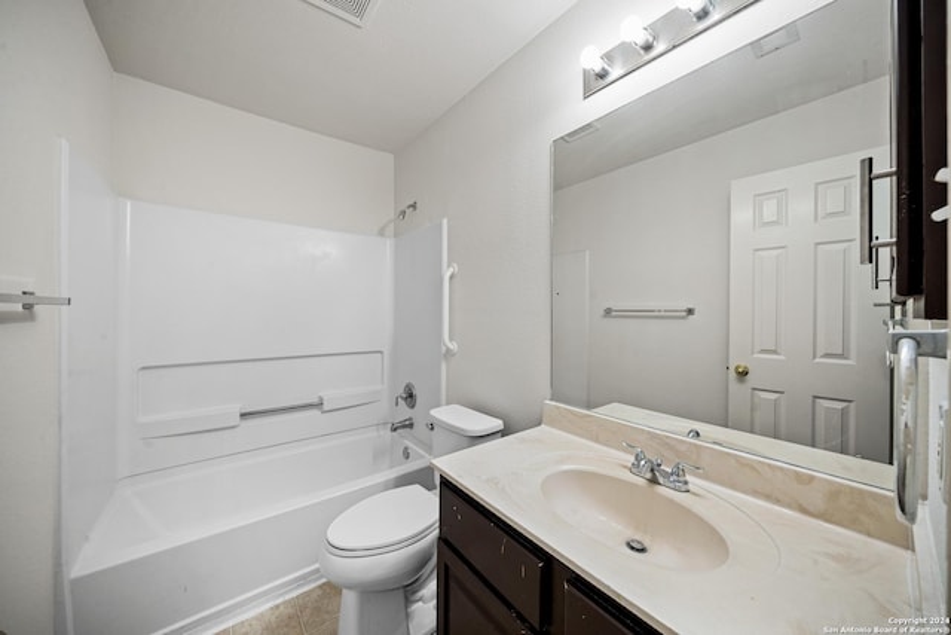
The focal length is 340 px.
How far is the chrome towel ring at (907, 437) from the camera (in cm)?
38.6
